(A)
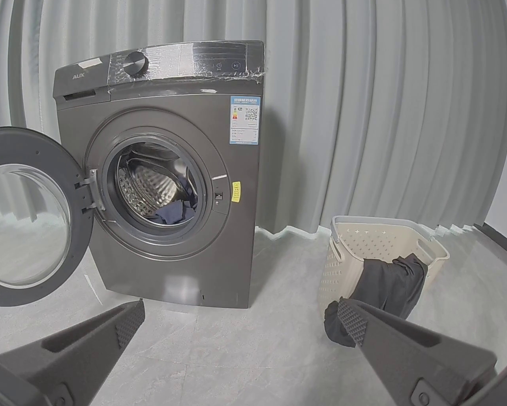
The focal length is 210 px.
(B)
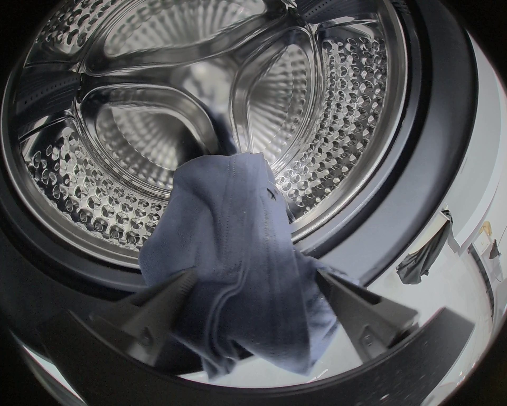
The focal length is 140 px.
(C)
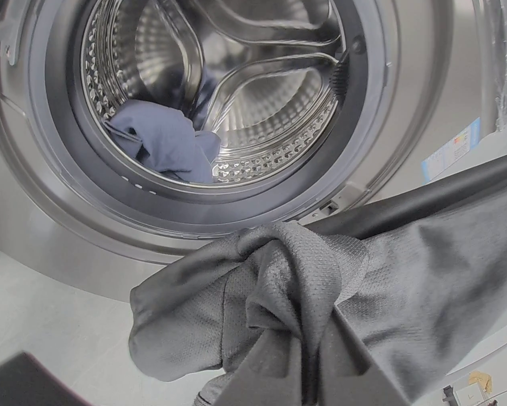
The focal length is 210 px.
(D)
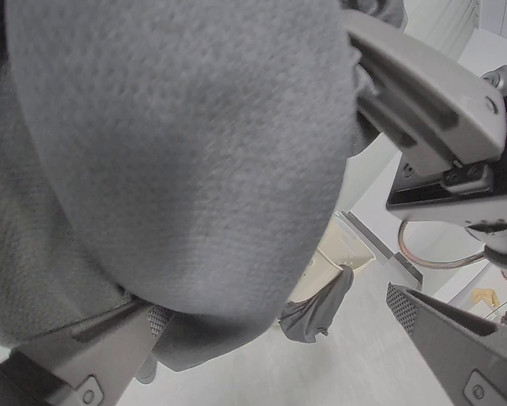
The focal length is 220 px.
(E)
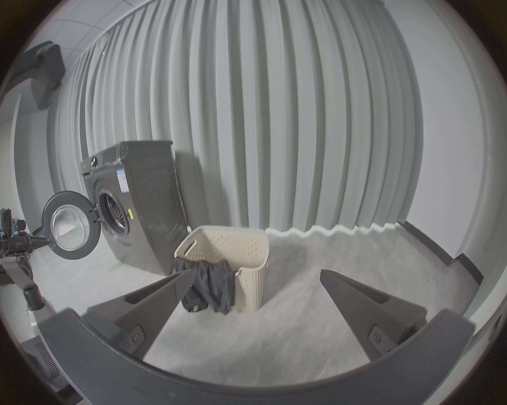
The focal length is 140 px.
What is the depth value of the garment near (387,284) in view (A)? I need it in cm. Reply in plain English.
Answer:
It's about 46.9 centimeters away.
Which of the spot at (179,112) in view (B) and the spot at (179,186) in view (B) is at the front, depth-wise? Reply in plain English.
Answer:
It looks like the spot at (179,186) in view (B) is nearer.
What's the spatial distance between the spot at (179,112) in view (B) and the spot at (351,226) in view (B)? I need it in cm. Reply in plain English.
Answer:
It comes to 28.4 centimeters.
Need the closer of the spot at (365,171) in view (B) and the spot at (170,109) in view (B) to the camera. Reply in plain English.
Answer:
The spot at (365,171) in view (B) is nearer the lens.
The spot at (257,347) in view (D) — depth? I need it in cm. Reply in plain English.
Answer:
The spot at (257,347) in view (D) sits about 62.6 centimeters away.
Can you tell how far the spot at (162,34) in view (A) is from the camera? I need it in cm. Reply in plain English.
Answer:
The spot at (162,34) in view (A) sits about 73.3 centimeters away.
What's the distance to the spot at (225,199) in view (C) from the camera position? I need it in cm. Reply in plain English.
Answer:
Around 30.2 centimeters.
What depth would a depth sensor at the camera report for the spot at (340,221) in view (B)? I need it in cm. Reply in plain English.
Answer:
I'd say 12.0 centimeters.
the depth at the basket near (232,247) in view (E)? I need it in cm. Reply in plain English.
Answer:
Roughly 71.2 centimeters from the viewpoint.
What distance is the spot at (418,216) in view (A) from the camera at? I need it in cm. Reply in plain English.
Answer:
It's about 124.5 centimeters away.
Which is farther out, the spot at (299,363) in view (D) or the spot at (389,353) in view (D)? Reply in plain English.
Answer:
The spot at (389,353) in view (D) sits farther back.
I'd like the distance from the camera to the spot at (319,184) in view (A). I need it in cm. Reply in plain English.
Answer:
Roughly 111.1 centimeters.
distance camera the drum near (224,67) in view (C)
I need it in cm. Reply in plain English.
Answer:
Roughly 36.5 centimeters from the viewpoint.
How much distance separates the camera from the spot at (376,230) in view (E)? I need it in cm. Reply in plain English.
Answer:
108.7 centimeters or so.
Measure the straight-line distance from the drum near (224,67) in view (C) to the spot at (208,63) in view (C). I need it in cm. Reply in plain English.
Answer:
Somewhere around 3.1 centimeters.
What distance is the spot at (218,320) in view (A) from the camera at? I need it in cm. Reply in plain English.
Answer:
It's 67.3 centimeters away.
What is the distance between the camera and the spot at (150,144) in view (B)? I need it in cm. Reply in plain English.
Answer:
Looks like 20.7 centimeters.
